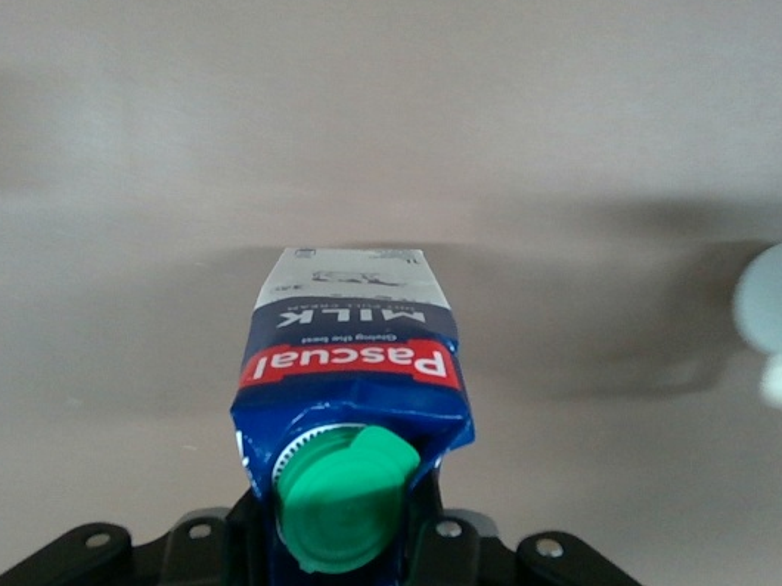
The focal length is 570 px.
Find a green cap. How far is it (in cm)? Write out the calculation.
Position in the image: (340, 499)
Edge pixels: (317, 571), (360, 427)
Size in the image = √((360 − 317)² + (571 − 427)²) = 150 px
Real size ≈ 3.2 cm
Depth = focal length × real size / size in the image = 570 × 3.2 / 150 = 12.2 cm
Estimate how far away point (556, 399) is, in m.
0.398
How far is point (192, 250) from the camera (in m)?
0.372
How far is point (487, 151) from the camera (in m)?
0.365
